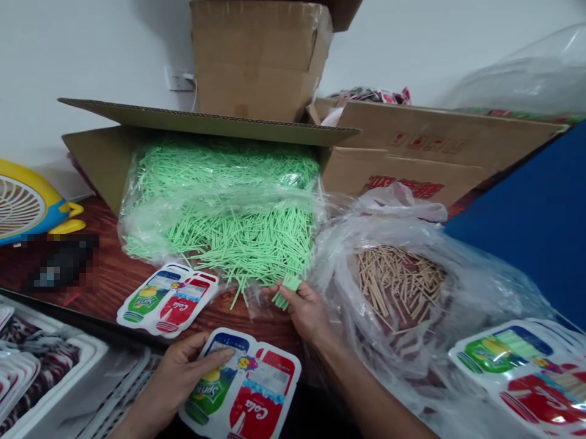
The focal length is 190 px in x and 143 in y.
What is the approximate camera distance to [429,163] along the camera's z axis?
0.648 metres

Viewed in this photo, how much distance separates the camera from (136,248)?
1.287ft

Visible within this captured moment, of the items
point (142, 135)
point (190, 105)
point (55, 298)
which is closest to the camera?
point (55, 298)

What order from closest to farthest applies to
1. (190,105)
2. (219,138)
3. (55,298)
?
(55,298) → (219,138) → (190,105)

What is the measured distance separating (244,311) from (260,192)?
366 mm

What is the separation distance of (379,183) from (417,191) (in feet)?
0.452

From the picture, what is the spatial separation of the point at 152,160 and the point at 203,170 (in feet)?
0.458

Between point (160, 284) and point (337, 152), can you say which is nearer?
point (160, 284)

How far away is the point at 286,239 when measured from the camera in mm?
506

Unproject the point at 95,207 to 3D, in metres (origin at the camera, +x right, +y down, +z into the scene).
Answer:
(-0.621, -0.051, 0.509)

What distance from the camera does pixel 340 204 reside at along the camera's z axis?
1.660ft

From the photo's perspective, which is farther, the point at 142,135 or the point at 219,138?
the point at 219,138

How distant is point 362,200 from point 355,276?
0.787 ft

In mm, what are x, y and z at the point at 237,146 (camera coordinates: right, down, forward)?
(-167, -290, 554)

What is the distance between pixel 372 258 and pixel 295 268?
0.217 metres

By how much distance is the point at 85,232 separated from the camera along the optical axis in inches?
16.42

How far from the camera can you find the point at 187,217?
45.3cm

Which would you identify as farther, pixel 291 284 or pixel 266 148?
pixel 266 148

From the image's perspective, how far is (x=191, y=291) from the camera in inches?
13.45

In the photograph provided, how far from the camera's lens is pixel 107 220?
1.555 feet

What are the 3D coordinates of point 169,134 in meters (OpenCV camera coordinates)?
(-0.358, -0.328, 0.508)

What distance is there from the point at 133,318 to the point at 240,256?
23.4 cm

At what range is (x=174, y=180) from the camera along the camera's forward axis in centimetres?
46.1
